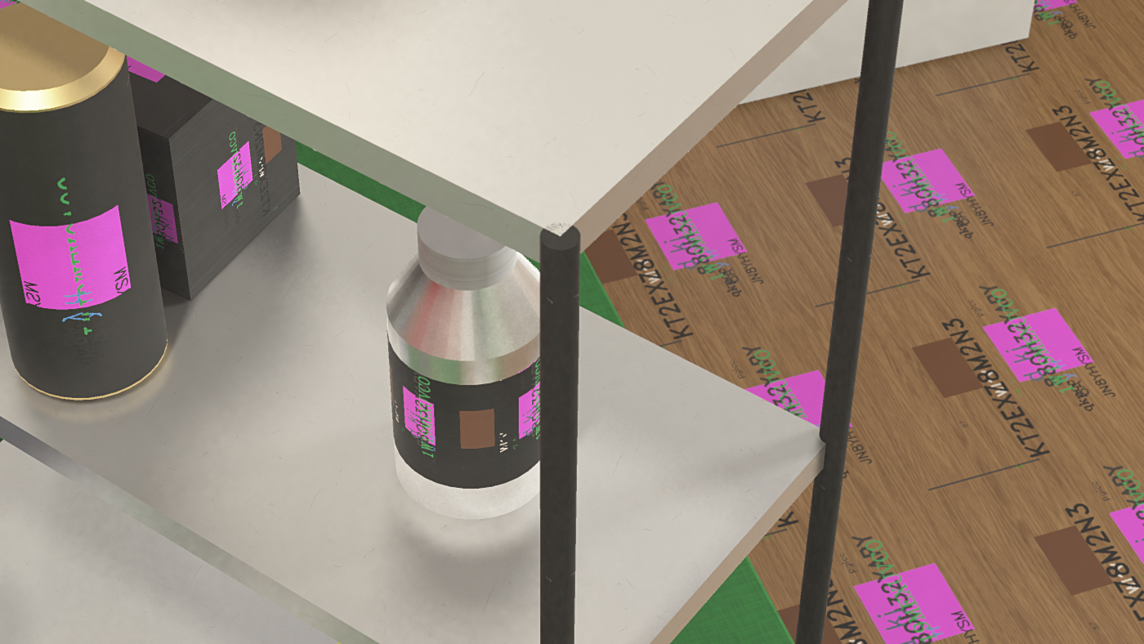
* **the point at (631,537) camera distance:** 805 millimetres
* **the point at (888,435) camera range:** 2043 millimetres
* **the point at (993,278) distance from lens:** 2176 millimetres
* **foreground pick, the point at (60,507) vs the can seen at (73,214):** the can seen at (73,214)
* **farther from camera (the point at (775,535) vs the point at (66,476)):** the point at (775,535)
